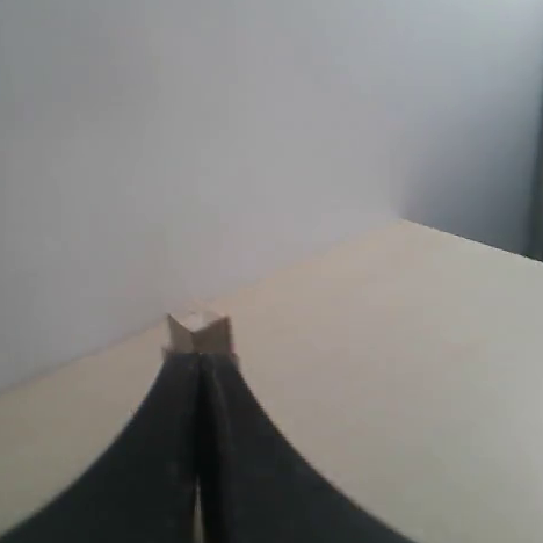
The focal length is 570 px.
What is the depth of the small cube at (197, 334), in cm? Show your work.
Actual size ≈ 5.3 cm
Edge pixels: (169, 334), (232, 336)
Size in the image = √((232 − 169)² + (336 − 334)²) = 63 px
Depth = focal length × actual size / size in the image = 570 × 5.3 / 63 = 48.0 cm
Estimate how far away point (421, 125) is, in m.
1.151
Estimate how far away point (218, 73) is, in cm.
82.9
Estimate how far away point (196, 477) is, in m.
0.099
